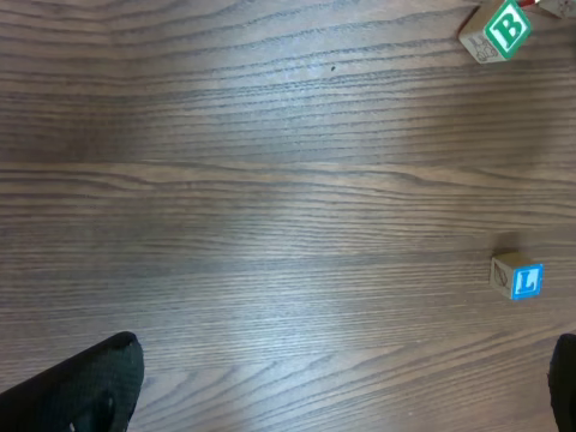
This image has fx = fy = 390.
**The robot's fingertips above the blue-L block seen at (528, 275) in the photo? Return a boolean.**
false

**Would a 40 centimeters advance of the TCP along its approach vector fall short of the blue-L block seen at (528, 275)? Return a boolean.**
false

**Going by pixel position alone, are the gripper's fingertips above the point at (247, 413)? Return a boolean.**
true

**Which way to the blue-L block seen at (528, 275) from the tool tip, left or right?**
right

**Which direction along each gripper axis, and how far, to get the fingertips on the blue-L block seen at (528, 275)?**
right: 16.2 centimeters; down: 11.8 centimeters; forward: 20.6 centimeters

